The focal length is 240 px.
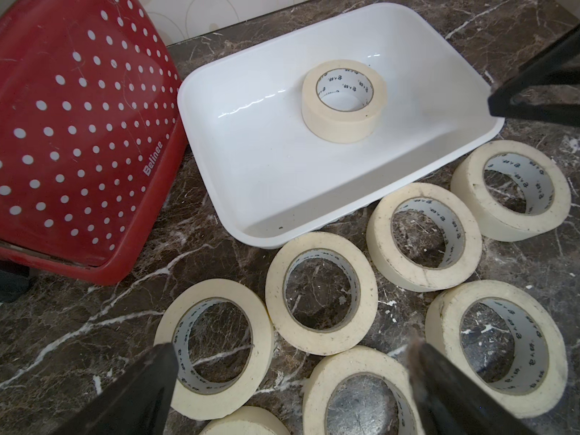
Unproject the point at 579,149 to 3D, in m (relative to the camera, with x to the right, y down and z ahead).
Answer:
(0.412, -0.091, 0.343)

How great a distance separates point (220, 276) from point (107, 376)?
14.9 cm

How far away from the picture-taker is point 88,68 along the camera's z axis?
7.99 inches

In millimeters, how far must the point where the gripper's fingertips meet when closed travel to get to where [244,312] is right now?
163

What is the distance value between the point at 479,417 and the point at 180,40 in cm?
60.7

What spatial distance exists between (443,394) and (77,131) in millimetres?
282

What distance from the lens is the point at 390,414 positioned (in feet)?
0.81

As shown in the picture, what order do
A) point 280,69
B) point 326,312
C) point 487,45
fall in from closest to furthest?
point 326,312
point 280,69
point 487,45

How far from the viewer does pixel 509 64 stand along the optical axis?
40.2 centimetres

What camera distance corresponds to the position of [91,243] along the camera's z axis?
23.8 centimetres

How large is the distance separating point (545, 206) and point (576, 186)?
0.10 metres

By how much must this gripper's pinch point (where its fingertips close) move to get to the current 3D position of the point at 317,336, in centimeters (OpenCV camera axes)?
(2.6, 5.8, 14.2)

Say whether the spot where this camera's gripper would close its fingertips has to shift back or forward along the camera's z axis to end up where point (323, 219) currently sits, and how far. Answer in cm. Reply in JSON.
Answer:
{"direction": "forward", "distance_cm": 14.3}

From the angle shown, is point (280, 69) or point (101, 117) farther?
point (280, 69)

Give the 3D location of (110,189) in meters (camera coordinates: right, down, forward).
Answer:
(-0.178, -0.026, 0.243)

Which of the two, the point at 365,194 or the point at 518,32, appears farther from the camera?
the point at 518,32

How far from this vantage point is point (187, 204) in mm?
329

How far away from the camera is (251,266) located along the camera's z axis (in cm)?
29.9

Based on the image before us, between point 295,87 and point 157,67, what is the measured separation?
19.2 centimetres

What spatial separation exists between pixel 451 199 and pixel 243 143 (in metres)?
0.28

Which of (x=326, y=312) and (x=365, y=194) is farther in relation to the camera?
(x=365, y=194)

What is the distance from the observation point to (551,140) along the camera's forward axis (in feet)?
1.15

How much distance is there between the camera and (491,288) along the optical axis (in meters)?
0.25

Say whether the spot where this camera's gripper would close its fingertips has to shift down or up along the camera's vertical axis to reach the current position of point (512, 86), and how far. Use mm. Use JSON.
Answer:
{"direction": "up", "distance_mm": 137}

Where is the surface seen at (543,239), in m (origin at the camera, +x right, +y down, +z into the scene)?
(0.316, 0.025, 0.301)

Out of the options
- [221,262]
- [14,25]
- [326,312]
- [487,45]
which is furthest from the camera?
[487,45]

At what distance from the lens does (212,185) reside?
255 mm
